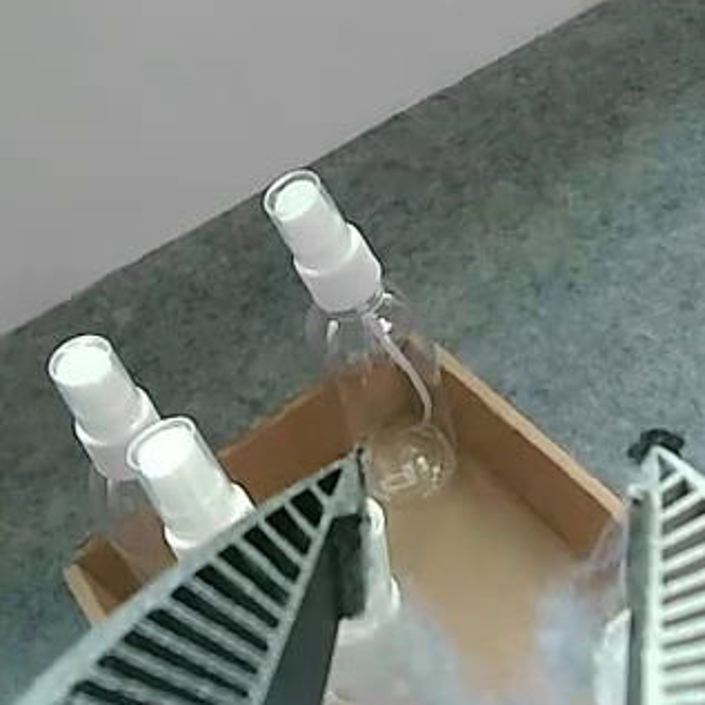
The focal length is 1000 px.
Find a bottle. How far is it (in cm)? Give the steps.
Pixel: (370, 341)
Endpoints: (313, 352), (412, 312)
Apparent size = sqrt((412 - 313)^2 + (352 - 312)^2) = 107 px
Physical size ≈ 3.5 cm
Depth = focal length * physical size / apparent size = 1000 * 3.5 / 107 = 32.7 cm
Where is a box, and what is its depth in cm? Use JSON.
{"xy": [521, 512], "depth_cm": 36.6}
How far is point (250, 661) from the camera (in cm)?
9.9
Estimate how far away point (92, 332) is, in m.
0.467
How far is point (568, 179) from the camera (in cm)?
47.7
